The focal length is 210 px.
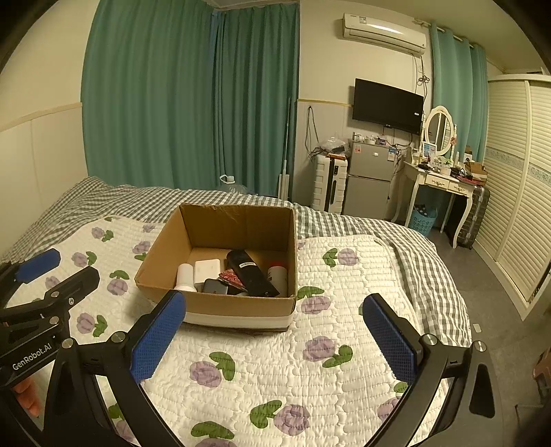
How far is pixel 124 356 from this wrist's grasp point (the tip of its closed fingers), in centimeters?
9.6

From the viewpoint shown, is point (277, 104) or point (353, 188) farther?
point (277, 104)

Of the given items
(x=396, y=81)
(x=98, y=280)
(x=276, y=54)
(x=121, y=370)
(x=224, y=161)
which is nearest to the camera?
(x=121, y=370)

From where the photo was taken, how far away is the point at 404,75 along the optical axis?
1379 mm

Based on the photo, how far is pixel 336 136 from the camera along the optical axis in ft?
6.175

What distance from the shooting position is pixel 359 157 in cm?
159.1

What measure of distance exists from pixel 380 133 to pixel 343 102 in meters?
0.473

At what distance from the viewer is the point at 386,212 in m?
2.018

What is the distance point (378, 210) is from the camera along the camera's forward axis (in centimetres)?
178.1

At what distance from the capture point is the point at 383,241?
0.441 meters

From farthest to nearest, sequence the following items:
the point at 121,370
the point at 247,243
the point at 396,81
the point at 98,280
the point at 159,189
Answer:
1. the point at 396,81
2. the point at 159,189
3. the point at 247,243
4. the point at 98,280
5. the point at 121,370

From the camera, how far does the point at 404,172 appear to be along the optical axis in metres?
1.740

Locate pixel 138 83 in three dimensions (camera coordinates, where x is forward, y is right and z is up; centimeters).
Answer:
(93.8, -91.8, 99.3)

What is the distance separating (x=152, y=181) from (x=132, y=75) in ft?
2.679

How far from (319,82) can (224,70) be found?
1.033 metres

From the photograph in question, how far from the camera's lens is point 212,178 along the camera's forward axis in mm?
2301

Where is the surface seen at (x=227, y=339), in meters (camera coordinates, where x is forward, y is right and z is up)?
(0.282, -0.072, -0.161)

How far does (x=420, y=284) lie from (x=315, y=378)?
0.267 m

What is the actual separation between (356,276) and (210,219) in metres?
0.293

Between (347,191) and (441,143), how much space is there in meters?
1.207

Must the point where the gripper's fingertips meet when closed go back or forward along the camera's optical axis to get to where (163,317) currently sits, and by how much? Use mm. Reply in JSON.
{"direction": "back", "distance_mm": 49}

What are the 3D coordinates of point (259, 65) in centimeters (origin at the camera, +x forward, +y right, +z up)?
(171.9, -16.3, 172.6)

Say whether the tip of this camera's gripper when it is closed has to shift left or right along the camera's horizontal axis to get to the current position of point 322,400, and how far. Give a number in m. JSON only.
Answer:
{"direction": "right", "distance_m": 0.056}

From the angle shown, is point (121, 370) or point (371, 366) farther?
point (371, 366)

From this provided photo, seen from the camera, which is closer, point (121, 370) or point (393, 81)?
point (121, 370)

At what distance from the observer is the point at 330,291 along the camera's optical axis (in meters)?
0.347

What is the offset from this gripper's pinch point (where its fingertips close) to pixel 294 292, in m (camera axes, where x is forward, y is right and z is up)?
(0.118, 0.021, -0.037)
